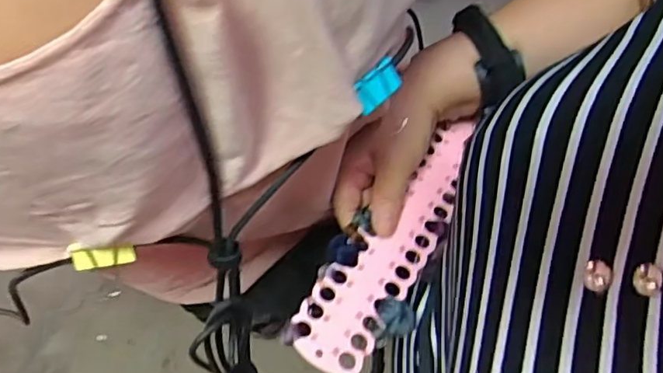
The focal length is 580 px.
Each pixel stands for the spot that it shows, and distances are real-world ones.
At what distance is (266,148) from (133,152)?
0.09 m

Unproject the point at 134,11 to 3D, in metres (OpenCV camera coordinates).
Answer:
(-0.073, -0.065, 0.213)

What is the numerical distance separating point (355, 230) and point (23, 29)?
29.0cm

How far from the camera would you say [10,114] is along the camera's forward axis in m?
0.20

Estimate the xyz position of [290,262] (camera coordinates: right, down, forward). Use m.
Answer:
(-0.042, 0.077, 0.590)

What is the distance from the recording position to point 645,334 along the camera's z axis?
0.23m

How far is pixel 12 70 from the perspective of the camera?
190 millimetres

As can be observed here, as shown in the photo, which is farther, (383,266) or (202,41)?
(383,266)

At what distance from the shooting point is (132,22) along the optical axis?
21.4cm

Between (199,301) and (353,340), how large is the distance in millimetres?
187

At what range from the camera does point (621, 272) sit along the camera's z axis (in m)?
0.25

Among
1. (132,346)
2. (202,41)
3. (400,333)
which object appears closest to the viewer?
(202,41)

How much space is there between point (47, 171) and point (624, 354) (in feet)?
0.79

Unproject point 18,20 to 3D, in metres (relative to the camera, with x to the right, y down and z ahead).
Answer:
(-0.108, -0.057, 0.196)

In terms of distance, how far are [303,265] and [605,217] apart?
37.4 centimetres

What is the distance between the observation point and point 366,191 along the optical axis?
468mm

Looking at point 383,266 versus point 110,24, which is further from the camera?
point 383,266

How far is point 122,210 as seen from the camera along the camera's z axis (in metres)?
0.28

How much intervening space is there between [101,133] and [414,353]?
29.4 cm

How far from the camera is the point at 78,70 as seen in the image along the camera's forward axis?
0.674 ft

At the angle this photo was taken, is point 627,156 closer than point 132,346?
Yes

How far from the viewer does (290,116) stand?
0.993 feet

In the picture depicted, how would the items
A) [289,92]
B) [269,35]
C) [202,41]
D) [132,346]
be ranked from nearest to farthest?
[202,41] → [269,35] → [289,92] → [132,346]
